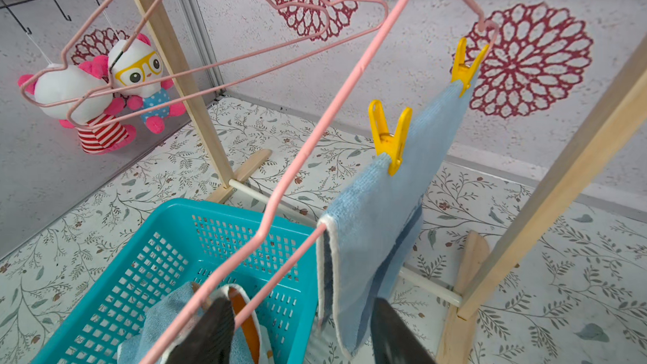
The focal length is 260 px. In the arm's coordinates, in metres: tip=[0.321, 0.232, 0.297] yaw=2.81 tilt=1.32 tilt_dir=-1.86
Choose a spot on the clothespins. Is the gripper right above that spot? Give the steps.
Clothespins: pixel (391, 143)
Going straight down, the gripper lands: below the picture
Error right in the picture ≈ 0.062 m
Error up in the picture ≈ 0.119 m
Picture right, in the arm's axes = (cos(yaw), sin(yaw)) = (cos(2.81), sin(2.81)) = (-0.946, 0.326)
Picture up, in the arm's axes = (-sin(yaw), cos(yaw)) = (-0.326, -0.946)
Move = error right · picture right + error up · picture up = 0.062 · (-0.946, 0.326) + 0.119 · (-0.326, -0.946) = (-0.097, -0.092) m
Target = tip + move = (0.321, 0.232) + (-0.097, -0.092) = (0.224, 0.140) m
Distance to move = √((-0.097)² + (-0.092)²) = 0.134 m
Lined up (within 0.02 m)? 0.134 ≥ 0.02, so no
